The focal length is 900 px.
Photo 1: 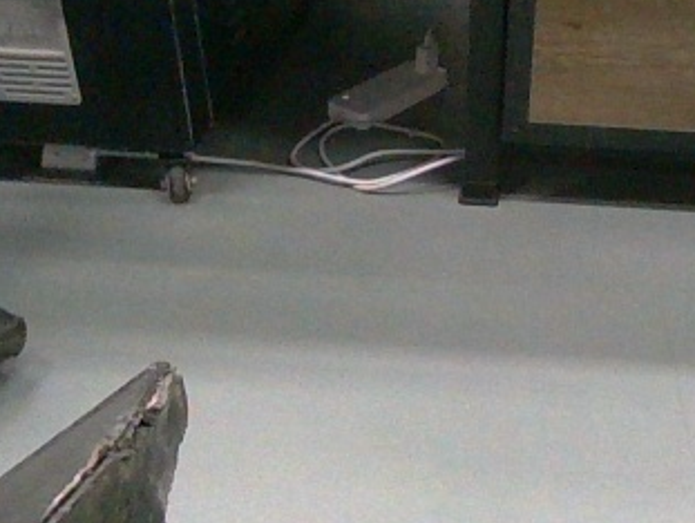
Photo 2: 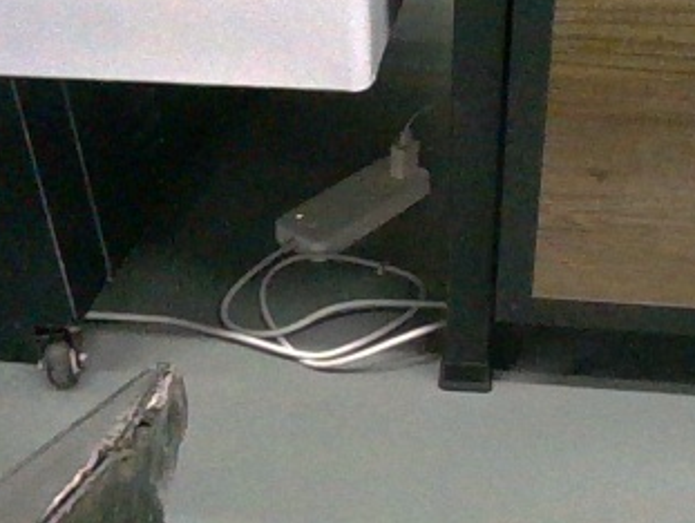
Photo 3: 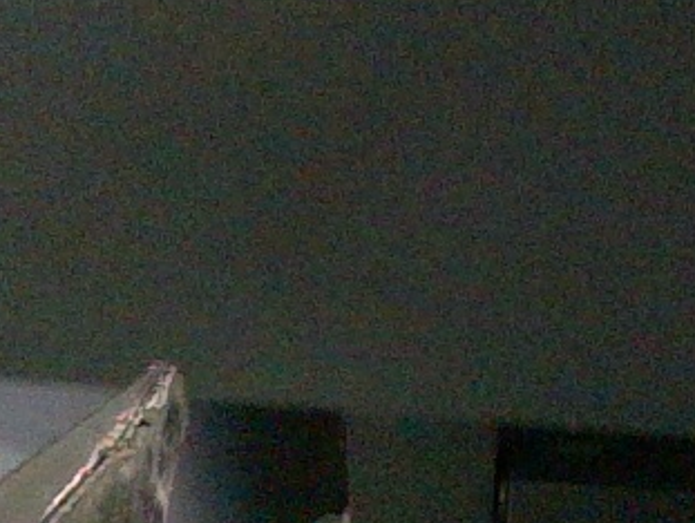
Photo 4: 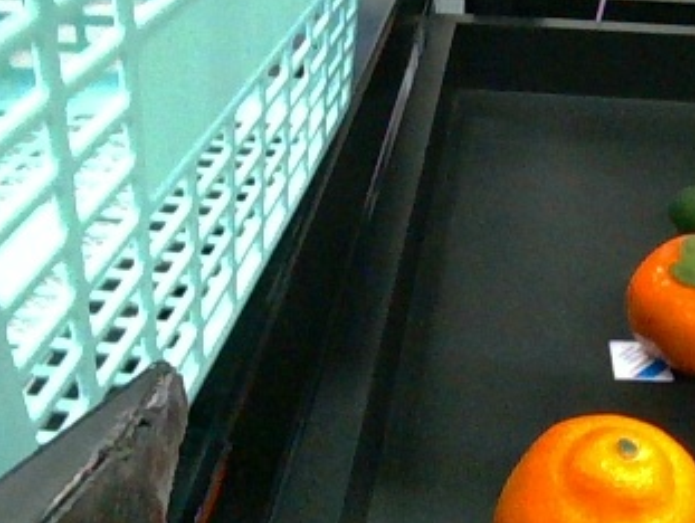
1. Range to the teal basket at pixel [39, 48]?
Estimated at 176 millimetres.
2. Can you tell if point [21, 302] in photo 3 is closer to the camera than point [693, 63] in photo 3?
No
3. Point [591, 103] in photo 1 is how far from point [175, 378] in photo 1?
The distance is about 1033 millimetres.
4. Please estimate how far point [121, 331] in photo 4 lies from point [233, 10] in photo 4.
Somewhere around 102 millimetres.
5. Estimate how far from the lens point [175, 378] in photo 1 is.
Point [175, 378] in photo 1 sits about 97 millimetres away.
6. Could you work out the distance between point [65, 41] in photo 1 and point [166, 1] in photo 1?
Roughly 144 millimetres.
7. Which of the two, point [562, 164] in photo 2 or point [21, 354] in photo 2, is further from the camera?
I'd go with point [21, 354] in photo 2.
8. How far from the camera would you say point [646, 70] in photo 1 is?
Approximately 1023 millimetres.
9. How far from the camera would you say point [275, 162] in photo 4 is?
Roughly 357 millimetres.
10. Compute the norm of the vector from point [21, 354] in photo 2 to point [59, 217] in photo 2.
154 millimetres or so.
